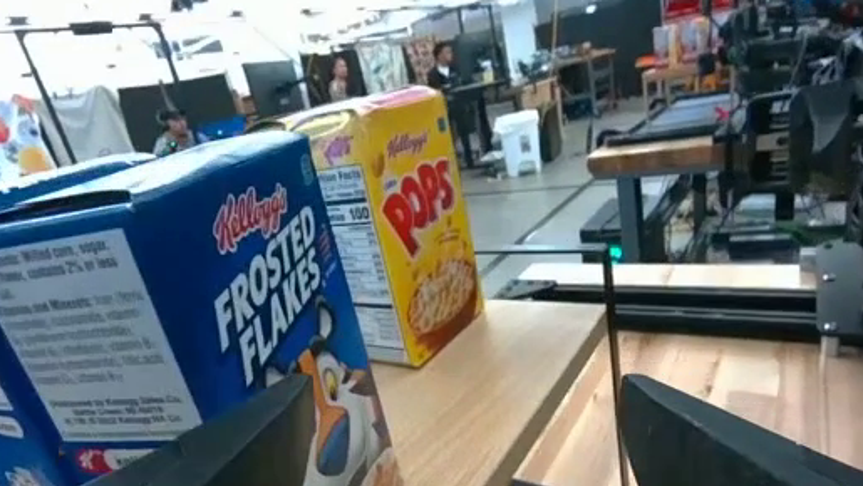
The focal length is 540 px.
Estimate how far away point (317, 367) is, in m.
0.141
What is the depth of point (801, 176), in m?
0.302
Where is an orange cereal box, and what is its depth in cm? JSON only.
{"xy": [381, 141], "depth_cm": 23.5}
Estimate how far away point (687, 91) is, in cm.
198.7
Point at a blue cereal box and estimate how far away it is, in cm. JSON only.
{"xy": [161, 277], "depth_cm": 9.7}
